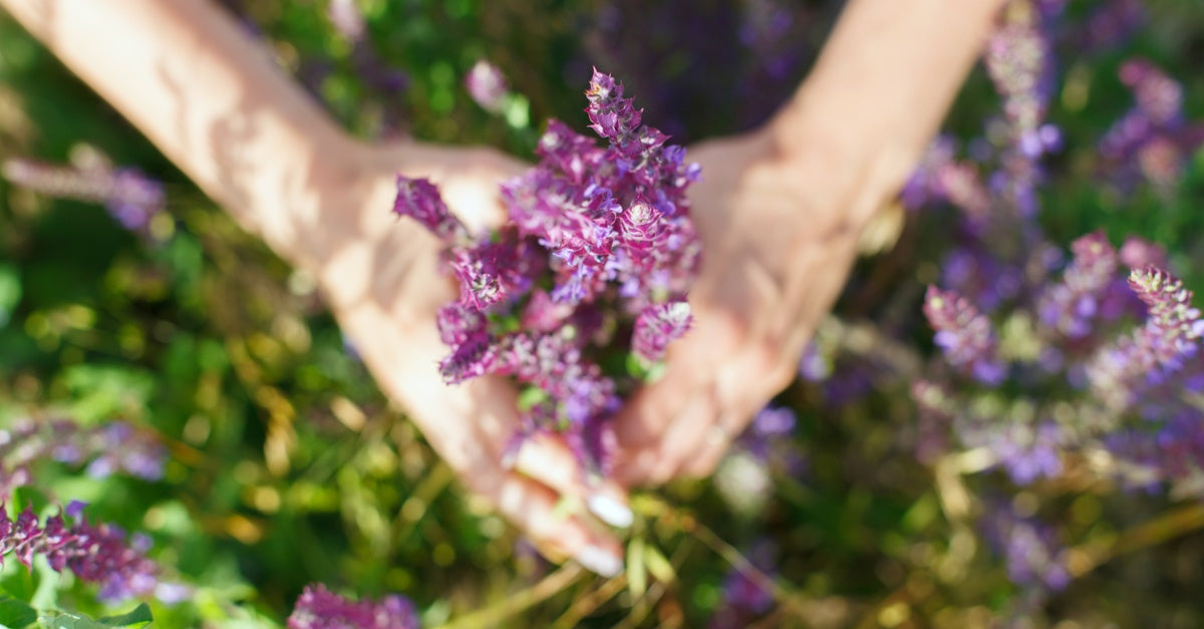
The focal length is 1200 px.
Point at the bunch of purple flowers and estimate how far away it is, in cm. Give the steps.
Position in the image: (571, 269)
Edge pixels: (524, 428), (621, 84)
Apparent size = sqrt((621 - 524)**2 + (428 - 84)**2) = 357 px
Real size ~ 12.0 cm
Depth = focal length * real size / apparent size = 1200 * 12.0 / 357 = 40.3 cm
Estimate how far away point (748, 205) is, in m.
0.515
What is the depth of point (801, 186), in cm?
53.0
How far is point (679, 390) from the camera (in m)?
0.497
